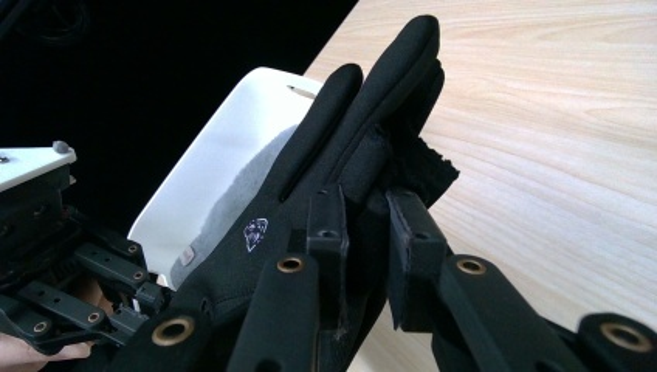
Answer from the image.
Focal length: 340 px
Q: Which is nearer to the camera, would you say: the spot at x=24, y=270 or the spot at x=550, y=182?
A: The spot at x=24, y=270, by the look of it.
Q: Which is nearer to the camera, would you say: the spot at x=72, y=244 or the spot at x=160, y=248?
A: The spot at x=72, y=244, by the look of it.
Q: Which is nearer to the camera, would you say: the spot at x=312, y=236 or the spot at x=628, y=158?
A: The spot at x=312, y=236, by the look of it.
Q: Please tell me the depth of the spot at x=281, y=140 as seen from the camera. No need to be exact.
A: I'd say 378 mm.
